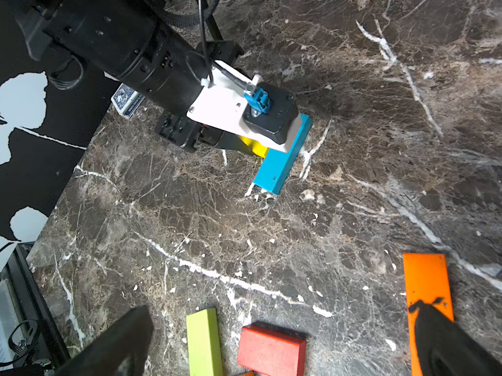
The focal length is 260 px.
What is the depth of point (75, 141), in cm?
56.4
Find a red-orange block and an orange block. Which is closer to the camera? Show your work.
Red-orange block: pixel (271, 353), depth ≈ 22.8 cm
Orange block: pixel (426, 278), depth ≈ 19.4 cm
Compare the depths: 19.4 < 22.8
Closer to the camera: orange block
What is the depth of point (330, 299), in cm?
23.4
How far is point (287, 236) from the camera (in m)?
0.27
